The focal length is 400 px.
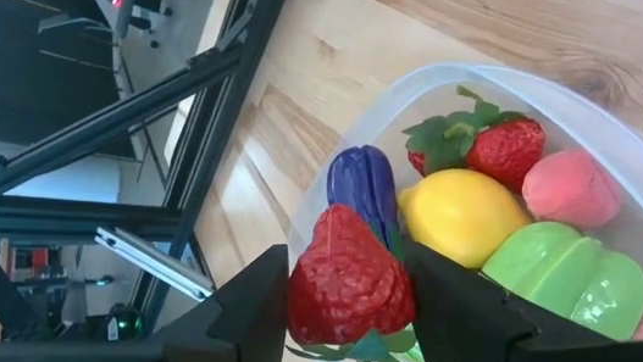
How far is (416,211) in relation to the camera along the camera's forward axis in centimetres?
17.8

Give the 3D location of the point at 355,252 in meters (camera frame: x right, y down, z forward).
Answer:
(0.008, 0.018, 0.098)

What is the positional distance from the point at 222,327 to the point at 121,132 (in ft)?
1.185

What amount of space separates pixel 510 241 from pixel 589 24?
10.4cm

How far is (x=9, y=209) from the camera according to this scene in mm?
361

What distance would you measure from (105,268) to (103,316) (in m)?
3.581

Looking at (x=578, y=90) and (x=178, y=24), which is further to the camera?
(x=178, y=24)

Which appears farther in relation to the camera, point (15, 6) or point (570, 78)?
point (15, 6)

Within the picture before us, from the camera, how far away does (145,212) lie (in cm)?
45.0

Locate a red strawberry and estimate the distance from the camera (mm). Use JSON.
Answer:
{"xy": [343, 278], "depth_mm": 94}

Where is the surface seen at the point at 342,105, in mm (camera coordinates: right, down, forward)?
(15, -56, 295)

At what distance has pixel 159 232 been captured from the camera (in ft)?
1.511

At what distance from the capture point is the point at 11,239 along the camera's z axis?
1.229 feet

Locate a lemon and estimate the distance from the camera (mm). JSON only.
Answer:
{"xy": [463, 216], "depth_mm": 163}

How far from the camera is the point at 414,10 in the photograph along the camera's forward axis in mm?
252

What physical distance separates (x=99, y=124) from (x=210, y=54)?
0.122m

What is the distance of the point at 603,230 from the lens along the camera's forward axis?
0.527ft

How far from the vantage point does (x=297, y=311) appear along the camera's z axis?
0.095 meters

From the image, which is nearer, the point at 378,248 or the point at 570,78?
the point at 378,248
